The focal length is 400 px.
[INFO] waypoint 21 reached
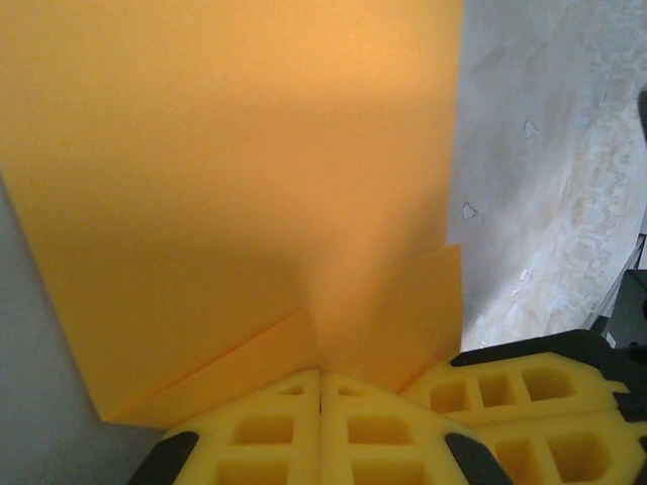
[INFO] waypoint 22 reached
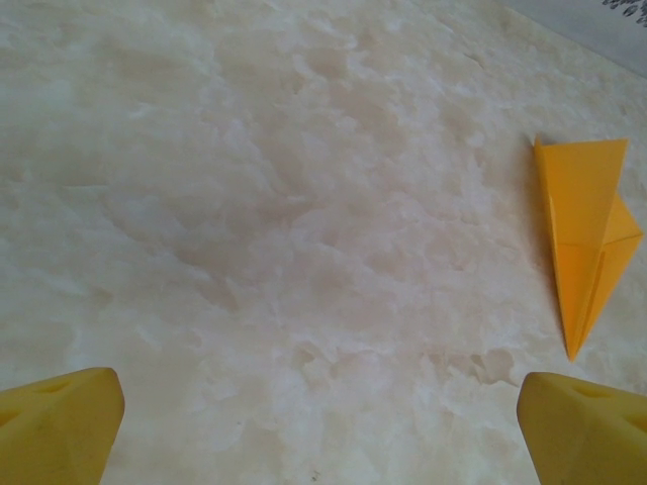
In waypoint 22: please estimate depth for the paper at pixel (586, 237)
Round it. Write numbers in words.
thirteen inches
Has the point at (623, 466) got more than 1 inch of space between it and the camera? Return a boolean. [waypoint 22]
true
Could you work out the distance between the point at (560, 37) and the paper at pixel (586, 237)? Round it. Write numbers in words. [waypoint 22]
twelve inches
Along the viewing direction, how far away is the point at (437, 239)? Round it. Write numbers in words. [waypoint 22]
twelve inches
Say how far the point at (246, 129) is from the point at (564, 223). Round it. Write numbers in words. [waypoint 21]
nine inches
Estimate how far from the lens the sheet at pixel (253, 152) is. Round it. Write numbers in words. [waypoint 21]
three inches
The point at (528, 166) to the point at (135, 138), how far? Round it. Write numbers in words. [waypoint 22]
fourteen inches
